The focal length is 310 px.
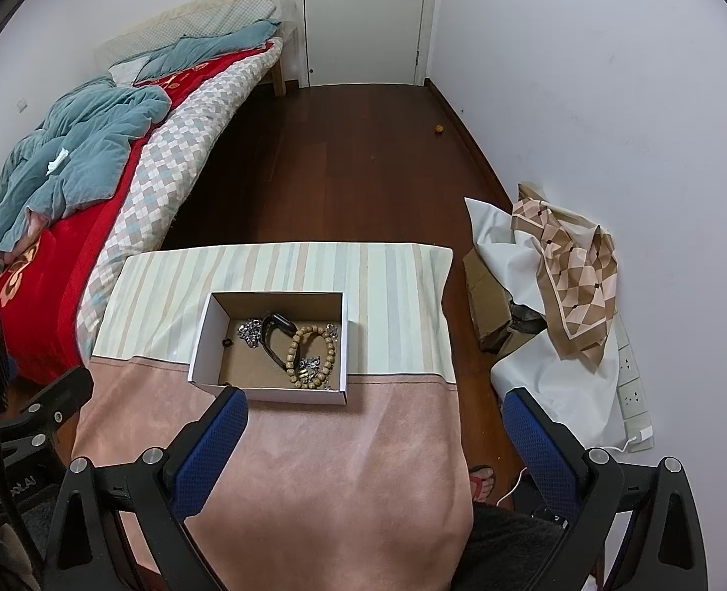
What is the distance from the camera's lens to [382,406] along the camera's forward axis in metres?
0.362

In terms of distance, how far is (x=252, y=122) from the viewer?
160.7 cm

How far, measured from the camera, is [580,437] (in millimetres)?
533

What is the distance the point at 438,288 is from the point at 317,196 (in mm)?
882

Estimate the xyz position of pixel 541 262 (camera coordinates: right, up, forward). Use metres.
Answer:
(0.499, 0.095, 0.761)

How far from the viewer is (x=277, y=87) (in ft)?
5.815

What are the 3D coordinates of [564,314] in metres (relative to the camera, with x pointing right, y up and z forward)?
(0.489, -0.044, 0.635)

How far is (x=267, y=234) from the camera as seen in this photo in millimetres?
1107

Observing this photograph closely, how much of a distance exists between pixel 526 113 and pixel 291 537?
4.257 ft

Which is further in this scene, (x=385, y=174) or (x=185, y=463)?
(x=385, y=174)

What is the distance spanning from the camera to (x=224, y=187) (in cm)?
125.8

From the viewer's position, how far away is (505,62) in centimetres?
88.0

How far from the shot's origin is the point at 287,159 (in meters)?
1.360

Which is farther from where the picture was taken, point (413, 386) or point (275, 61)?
point (275, 61)

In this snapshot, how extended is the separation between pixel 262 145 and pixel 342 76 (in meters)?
0.996

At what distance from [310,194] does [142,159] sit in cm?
72.1

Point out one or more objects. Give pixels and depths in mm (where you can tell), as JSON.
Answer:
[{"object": "black band", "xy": [275, 333]}, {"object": "patterned scarf", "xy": [571, 272], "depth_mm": 637}, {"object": "white cardboard box", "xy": [207, 331], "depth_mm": 350}, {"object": "wooden bead bracelet", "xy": [312, 357]}]

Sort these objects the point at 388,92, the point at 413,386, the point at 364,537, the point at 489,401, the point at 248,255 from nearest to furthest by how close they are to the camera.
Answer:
the point at 364,537 < the point at 413,386 < the point at 248,255 < the point at 489,401 < the point at 388,92
